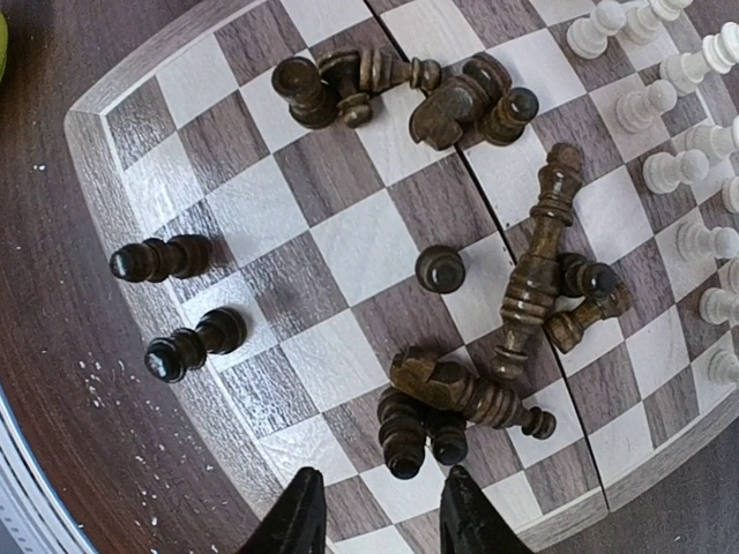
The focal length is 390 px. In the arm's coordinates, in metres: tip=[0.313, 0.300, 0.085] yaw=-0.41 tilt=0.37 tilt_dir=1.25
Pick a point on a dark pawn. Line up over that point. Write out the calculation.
Dark pawn: pixel (176, 354)
Where the gripper would land: (382, 474)
Offset right in the picture ~ -0.055 m
Offset up in the picture ~ 0.034 m
Picture right, in the arm's axes = (cos(yaw), sin(yaw)) = (cos(-0.41), sin(-0.41)) = (0.917, -0.399)
Picture up, in the arm's axes = (-sin(yaw), cos(yaw)) = (0.399, 0.917)
Move = offset right * picture right + offset up * picture up = -0.055 * (0.917, -0.399) + 0.034 * (0.399, 0.917) = (-0.037, 0.053) m
Target = tip + move = (0.313, 0.300) + (-0.037, 0.053) = (0.276, 0.353) m
Distance to move = sqrt((-0.037)**2 + 0.053**2) = 0.065 m
Already lined up (within 0.02 m)? 0.065 >= 0.02, so no
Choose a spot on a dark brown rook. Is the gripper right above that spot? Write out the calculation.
Dark brown rook: pixel (312, 98)
Where the gripper would land: (382, 474)
Offset right in the picture ~ -0.019 m
Offset up in the picture ~ 0.105 m
Picture right, in the arm's axes = (cos(yaw), sin(yaw)) = (cos(-0.41), sin(-0.41)) = (0.917, -0.399)
Picture up, in the arm's axes = (-sin(yaw), cos(yaw)) = (0.399, 0.917)
Move = offset right * picture right + offset up * picture up = -0.019 * (0.917, -0.399) + 0.105 * (0.399, 0.917) = (0.024, 0.104) m
Target = tip + move = (0.313, 0.300) + (0.024, 0.104) = (0.337, 0.404) m
Distance to move = sqrt(0.024**2 + 0.104**2) = 0.107 m
Lined up (within 0.02 m)? 0.107 >= 0.02, so no
